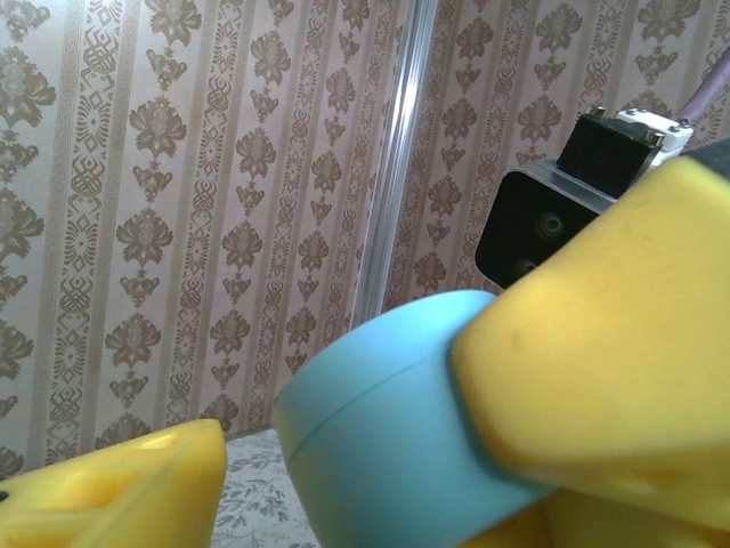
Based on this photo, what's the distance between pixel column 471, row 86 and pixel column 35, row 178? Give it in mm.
644 mm
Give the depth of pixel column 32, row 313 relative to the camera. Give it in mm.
482 mm
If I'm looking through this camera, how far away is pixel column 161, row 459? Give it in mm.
75 mm
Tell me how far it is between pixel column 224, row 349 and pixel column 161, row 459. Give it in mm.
632 mm
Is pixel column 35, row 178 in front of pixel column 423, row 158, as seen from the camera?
yep
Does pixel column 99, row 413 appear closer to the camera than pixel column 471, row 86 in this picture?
yep
